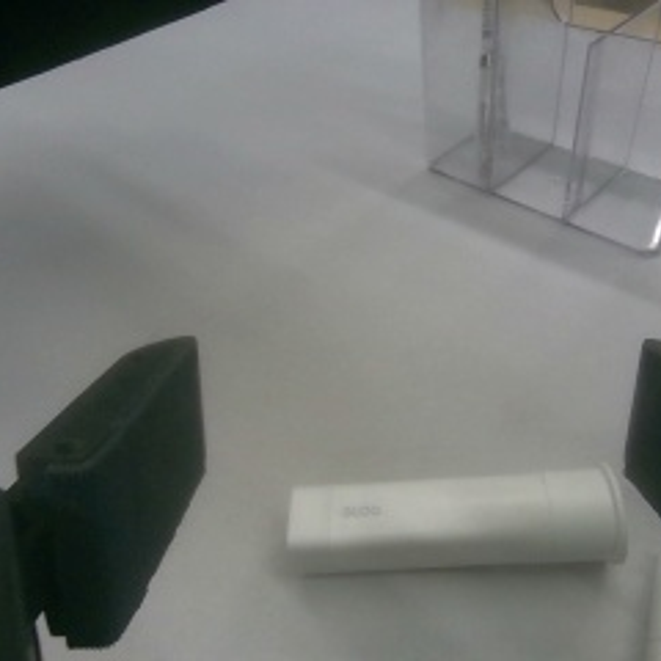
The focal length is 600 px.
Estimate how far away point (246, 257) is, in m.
0.28
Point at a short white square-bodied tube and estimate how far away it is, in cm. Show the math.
Location: (541, 516)
Opposite edges: (289, 526), (622, 513)
Span in pixels = sqrt((622 - 289)^2 + (526 - 513)^2) = 333 px
Physical span: about 8.6 cm
Depth = focal length * physical span / span in pixels = 600 * 8.6 / 333 = 15.5 cm
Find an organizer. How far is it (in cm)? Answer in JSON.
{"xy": [585, 92], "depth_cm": 22.7}
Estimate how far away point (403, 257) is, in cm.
27.0
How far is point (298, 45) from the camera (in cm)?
46.2
